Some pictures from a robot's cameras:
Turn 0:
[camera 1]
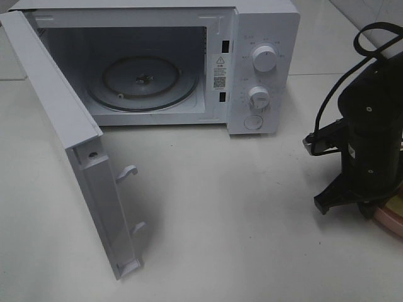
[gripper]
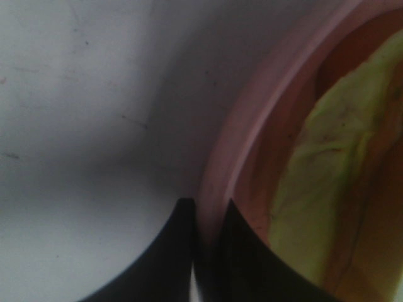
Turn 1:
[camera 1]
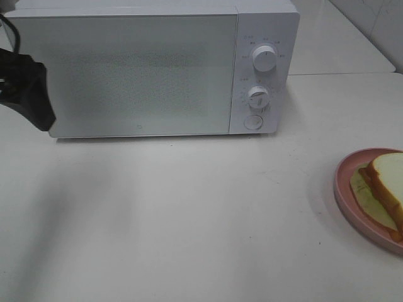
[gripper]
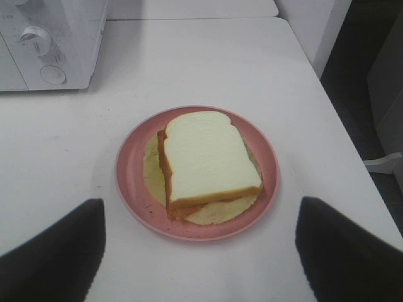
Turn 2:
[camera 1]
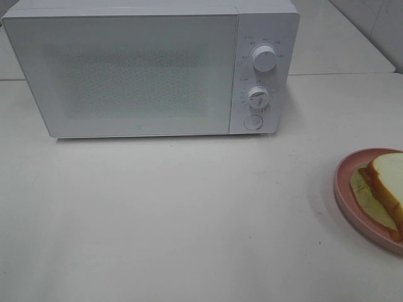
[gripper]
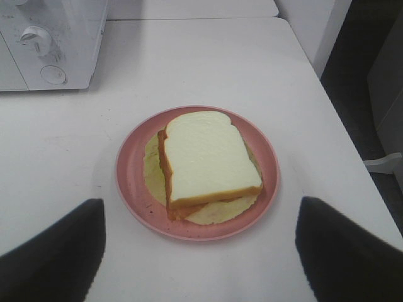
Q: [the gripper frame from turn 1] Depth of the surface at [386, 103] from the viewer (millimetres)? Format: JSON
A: {"result_mm": 1432}
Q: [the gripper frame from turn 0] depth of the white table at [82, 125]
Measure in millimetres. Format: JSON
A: {"result_mm": 110}
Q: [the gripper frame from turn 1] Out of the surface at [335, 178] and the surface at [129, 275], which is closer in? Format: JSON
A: {"result": "surface at [129, 275]"}
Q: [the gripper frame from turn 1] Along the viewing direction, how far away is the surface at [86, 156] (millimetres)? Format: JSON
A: {"result_mm": 438}
